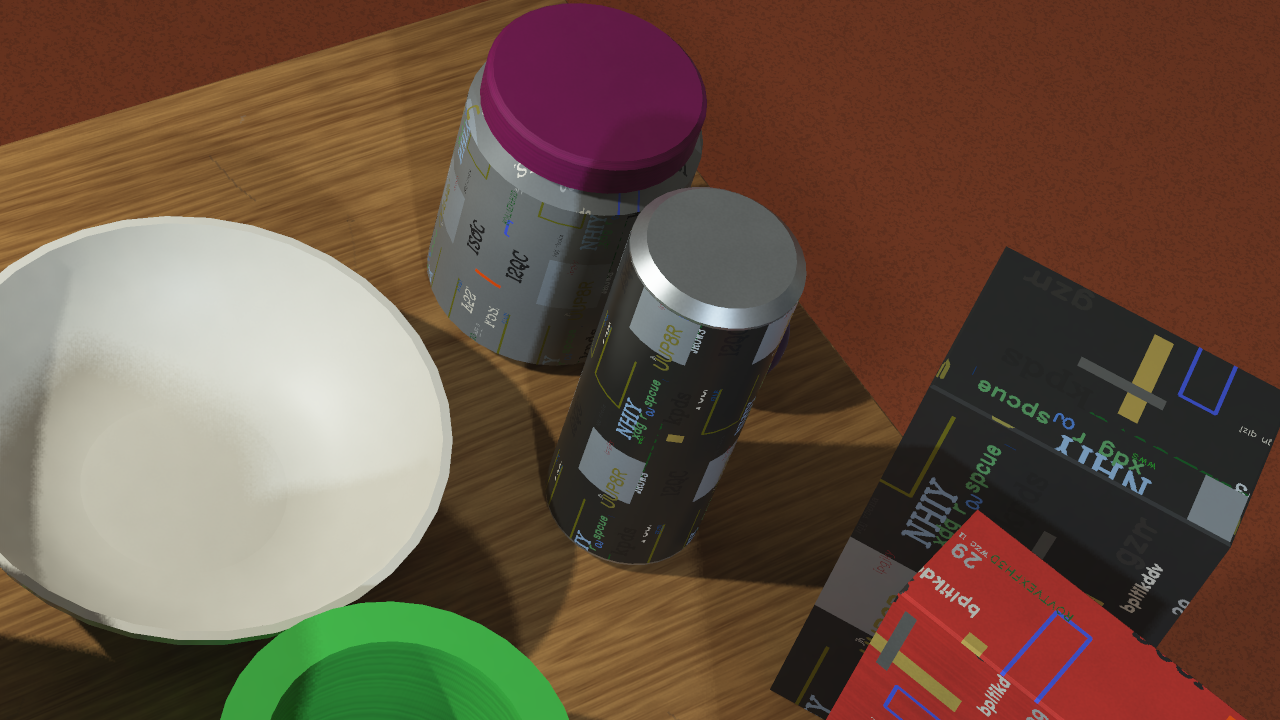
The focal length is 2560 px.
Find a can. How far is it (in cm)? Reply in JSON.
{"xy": [672, 372], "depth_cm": 74.8}
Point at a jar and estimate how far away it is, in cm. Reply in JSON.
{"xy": [559, 175], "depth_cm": 79.7}
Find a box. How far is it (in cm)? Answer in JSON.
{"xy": [1054, 465], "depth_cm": 68.7}
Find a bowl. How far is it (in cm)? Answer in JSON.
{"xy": [209, 430], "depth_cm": 82.1}
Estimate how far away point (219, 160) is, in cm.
89.5
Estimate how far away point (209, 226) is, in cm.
82.3
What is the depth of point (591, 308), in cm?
84.5
